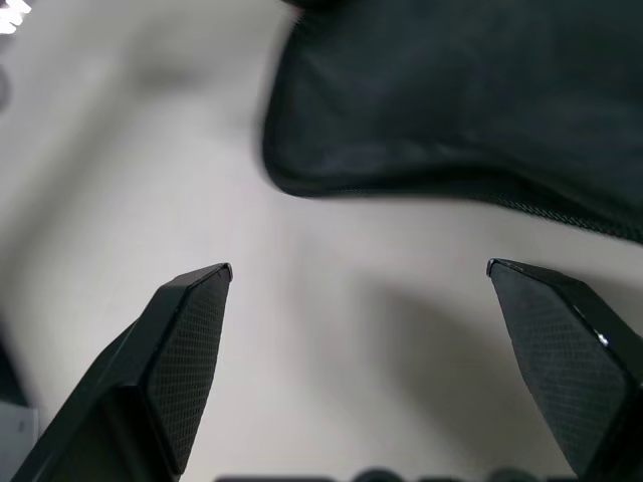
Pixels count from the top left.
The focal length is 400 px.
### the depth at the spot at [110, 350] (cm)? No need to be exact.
Around 6 centimetres

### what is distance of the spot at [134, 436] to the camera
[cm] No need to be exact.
Around 6 centimetres

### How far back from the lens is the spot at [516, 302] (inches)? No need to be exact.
Around 4 inches

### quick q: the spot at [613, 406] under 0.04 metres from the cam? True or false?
False

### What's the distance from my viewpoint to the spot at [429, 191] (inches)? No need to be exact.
Around 6 inches

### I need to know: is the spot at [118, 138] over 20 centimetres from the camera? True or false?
True

